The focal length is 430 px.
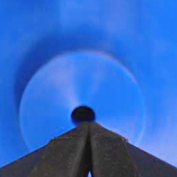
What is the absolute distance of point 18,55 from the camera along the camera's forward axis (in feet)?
0.710

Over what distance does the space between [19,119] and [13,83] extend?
19 millimetres

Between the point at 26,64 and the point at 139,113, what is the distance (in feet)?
0.202

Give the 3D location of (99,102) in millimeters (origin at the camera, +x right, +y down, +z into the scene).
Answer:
(6, 7, 212)

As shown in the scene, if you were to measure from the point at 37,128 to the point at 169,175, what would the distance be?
0.121 meters

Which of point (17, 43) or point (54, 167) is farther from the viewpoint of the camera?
point (17, 43)

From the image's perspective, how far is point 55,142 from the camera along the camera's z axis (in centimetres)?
13.5

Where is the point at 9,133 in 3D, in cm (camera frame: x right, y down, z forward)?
(-4.0, 2.3, 22.2)

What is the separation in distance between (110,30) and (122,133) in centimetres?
5.2

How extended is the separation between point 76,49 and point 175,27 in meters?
0.051

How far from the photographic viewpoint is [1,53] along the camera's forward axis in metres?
0.216

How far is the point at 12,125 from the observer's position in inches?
8.70

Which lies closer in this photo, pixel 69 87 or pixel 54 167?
pixel 54 167

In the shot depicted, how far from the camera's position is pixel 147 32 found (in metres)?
0.216

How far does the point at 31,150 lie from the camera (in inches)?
8.44

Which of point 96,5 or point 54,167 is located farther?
point 96,5

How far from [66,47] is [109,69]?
2.5 centimetres

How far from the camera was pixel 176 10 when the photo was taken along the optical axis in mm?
214

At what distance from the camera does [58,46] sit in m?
0.216

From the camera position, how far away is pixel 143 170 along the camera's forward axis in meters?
0.106

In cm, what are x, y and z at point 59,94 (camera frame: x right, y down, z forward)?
(-1.4, 0.3, 21.1)
